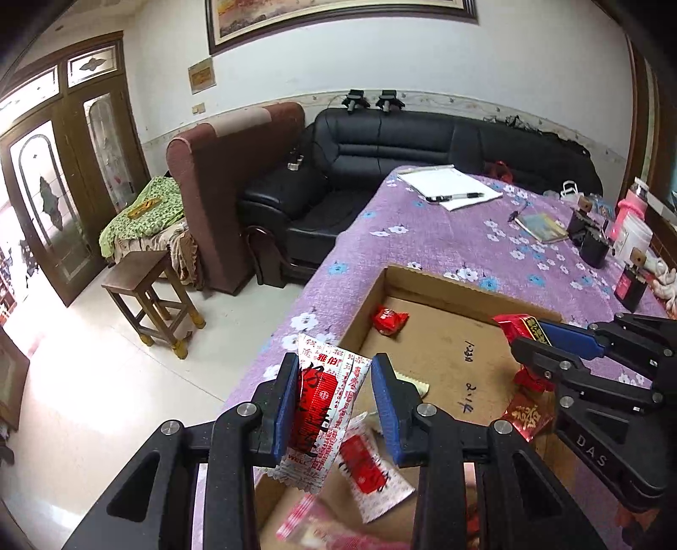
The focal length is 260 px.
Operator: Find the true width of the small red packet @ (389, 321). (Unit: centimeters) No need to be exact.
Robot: It's about 3 centimeters across.
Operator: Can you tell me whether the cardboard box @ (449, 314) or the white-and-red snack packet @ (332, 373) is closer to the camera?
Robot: That's the white-and-red snack packet.
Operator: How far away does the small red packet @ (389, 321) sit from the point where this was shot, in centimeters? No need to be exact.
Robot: Depth: 23 centimeters.
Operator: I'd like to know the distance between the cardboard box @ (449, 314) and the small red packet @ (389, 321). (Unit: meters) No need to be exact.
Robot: Close to 0.07 meters.
